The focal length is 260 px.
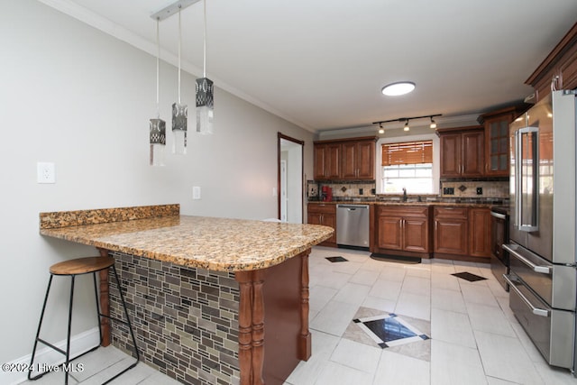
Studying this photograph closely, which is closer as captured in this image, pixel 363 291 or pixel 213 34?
pixel 213 34

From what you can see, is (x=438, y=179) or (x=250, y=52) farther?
(x=438, y=179)

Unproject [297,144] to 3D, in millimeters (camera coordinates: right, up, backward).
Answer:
(177, 893, -4914)

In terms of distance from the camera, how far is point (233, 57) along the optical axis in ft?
8.01

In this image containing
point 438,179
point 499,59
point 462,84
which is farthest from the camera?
point 438,179

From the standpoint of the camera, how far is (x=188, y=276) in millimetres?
1464

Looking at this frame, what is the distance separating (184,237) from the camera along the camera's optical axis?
136cm

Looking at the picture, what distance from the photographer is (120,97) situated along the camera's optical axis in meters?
2.04

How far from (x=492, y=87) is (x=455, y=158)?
1400mm

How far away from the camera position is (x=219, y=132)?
2947 millimetres

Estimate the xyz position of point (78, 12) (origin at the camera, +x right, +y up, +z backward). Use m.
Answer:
(-1.43, 1.23, -1.79)

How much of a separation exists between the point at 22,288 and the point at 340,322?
2.22 m

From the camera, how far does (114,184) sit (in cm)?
201

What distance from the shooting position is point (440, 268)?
3797mm

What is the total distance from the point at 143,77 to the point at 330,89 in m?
2.04

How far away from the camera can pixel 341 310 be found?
8.10ft

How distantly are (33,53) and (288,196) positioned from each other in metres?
4.02

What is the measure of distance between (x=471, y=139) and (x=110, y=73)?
4.82m

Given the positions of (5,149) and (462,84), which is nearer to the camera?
(5,149)

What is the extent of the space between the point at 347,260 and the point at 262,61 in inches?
122

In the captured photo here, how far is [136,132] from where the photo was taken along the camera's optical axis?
2148 millimetres

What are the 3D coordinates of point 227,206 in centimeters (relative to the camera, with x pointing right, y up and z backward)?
(-71, -17, -307)

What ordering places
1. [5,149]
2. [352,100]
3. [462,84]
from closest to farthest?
[5,149] → [462,84] → [352,100]
